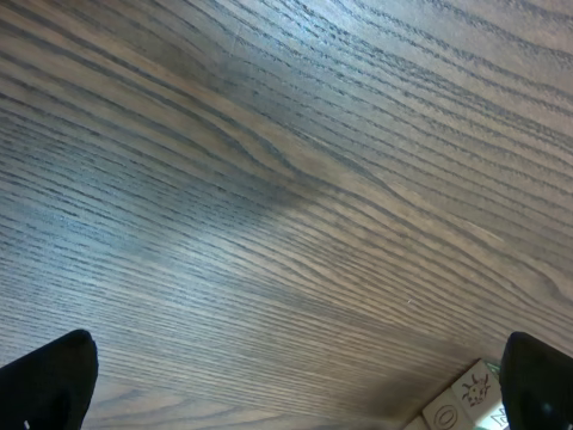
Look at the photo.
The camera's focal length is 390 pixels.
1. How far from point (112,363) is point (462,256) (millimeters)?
Approximately 190mm.
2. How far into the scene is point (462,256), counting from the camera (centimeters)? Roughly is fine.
It's roughly 21cm from the lens.
